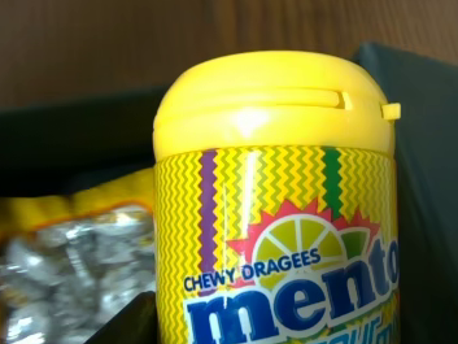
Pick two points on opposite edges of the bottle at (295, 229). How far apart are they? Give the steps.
Physical span ≈ 4.9 cm
Edge pixels: (157, 229), (396, 229)
Span in the image = 396 - 157 = 239 px
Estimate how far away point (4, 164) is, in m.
0.153
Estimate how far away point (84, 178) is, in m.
0.183
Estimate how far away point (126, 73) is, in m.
0.219
